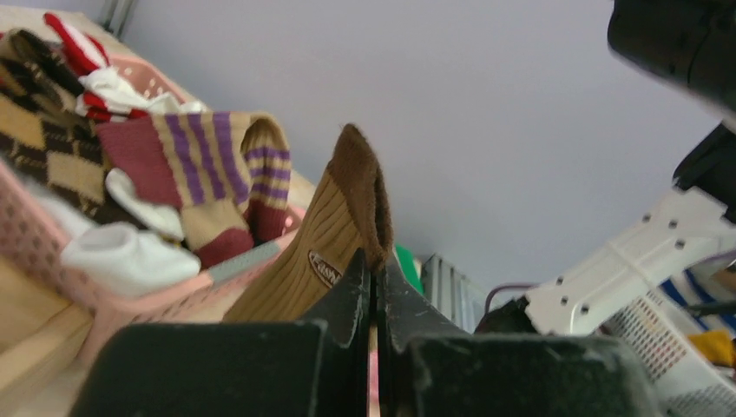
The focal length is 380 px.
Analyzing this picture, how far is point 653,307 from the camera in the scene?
662 millimetres

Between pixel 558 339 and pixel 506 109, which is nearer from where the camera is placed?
pixel 558 339

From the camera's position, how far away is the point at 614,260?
366mm

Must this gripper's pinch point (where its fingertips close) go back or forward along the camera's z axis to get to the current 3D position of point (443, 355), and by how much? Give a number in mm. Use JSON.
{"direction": "back", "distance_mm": 117}

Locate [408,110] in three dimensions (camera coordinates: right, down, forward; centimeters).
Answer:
(6.0, -17.0, 65.1)

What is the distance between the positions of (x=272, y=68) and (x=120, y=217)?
473 millimetres

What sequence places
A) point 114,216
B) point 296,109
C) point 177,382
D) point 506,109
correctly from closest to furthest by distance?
point 177,382
point 114,216
point 506,109
point 296,109

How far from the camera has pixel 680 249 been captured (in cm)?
33.8

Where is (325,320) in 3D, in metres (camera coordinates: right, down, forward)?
(-0.010, 0.024, 0.081)

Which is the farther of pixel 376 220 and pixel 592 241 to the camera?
pixel 592 241

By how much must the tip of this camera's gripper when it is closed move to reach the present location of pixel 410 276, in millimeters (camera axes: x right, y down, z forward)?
(54, 82, 410)

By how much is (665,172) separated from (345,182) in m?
0.689

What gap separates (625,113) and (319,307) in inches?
26.55

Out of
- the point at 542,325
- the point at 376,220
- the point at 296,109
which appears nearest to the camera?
the point at 376,220

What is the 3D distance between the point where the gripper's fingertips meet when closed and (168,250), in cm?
16.8

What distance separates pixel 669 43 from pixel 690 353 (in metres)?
0.612

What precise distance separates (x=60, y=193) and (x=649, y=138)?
751mm

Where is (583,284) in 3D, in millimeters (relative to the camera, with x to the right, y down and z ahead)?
(209, 76, 372)

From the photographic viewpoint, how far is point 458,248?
735mm

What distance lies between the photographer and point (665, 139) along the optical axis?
59.7 cm

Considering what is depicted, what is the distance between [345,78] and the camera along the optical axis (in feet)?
2.125

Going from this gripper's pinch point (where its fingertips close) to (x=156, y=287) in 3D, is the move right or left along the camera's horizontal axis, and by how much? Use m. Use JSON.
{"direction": "left", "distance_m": 0.134}

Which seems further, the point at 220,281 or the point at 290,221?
the point at 290,221

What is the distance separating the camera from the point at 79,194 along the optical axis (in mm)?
253

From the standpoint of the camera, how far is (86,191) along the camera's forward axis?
25.8 cm

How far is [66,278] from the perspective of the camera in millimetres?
223

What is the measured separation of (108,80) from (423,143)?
47.1cm
